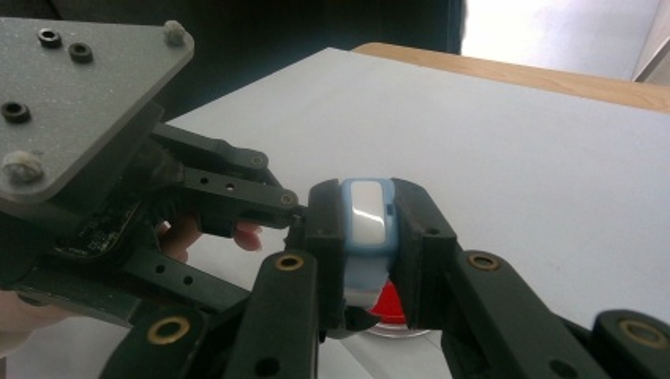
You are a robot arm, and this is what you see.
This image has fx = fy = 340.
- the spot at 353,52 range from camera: 21.6 inches
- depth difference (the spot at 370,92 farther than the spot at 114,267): 12.6 inches
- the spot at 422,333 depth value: 7.4 inches
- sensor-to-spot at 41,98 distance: 3.0 inches
